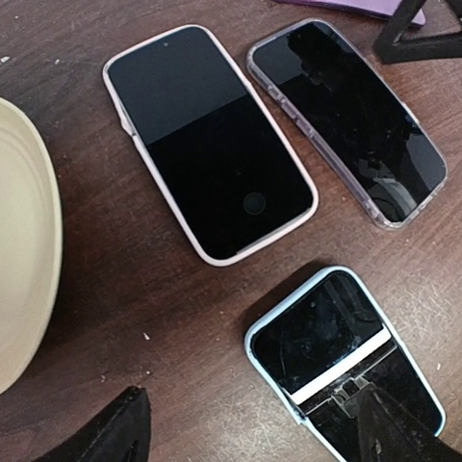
How far left or right of the fingertips is the white phone case @ x=124, y=119 in m? Digits only. Positive means left. -> 0.077
How far must I push the gripper forward so the fingertips line up with the white phone case @ x=124, y=119 in m? Digits only. -> 0.122
To point my fingers straight at the white phone case @ x=124, y=119, up or down in my image? -> up
